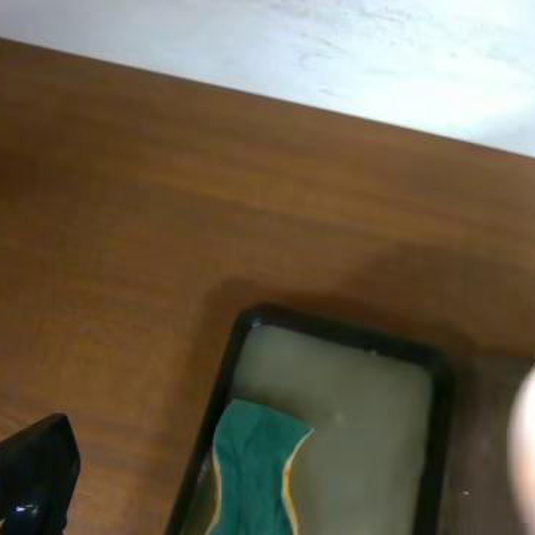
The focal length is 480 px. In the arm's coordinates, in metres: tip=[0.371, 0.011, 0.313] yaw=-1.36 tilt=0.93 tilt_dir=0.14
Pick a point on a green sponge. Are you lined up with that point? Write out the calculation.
Green sponge: at (259, 436)
Spot straight below the gripper: (278, 494)
Gap right in the picture ≈ -0.016 m
Gap up in the picture ≈ 0.040 m
Picture right, in the arm's axes = (cos(yaw), sin(yaw)) = (cos(-1.36), sin(-1.36)) = (0.209, -0.978)
Picture up, in the arm's axes = (-sin(yaw), cos(yaw)) = (0.978, 0.209)
Move = gap right × picture right + gap up × picture up = -0.016 × (0.209, -0.978) + 0.040 × (0.978, 0.209) = (0.036, 0.024) m
New position = tip + move = (0.371, 0.011) + (0.036, 0.024) = (0.407, 0.035) m
Distance to move = √(0.036² + 0.024²) = 0.043 m
Lined up (within 0.02 m)? 0.043 ≥ 0.02, so no
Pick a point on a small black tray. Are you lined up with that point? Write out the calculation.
Small black tray: at (265, 314)
Spot straight below the gripper: (278, 494)
Gap right in the picture ≈ -0.017 m
Gap up in the picture ≈ 0.148 m
Picture right, in the arm's axes = (cos(yaw), sin(yaw)) = (cos(-1.36), sin(-1.36)) = (0.209, -0.978)
Picture up, in the arm's axes = (-sin(yaw), cos(yaw)) = (0.978, 0.209)
Move = gap right × picture right + gap up × picture up = -0.017 × (0.209, -0.978) + 0.148 × (0.978, 0.209) = (0.141, 0.048) m
New position = tip + move = (0.371, 0.011) + (0.141, 0.048) = (0.512, 0.059) m
Distance to move = √(0.141² + 0.048²) = 0.149 m
Lined up (within 0.02 m)? 0.149 ≥ 0.02, so no
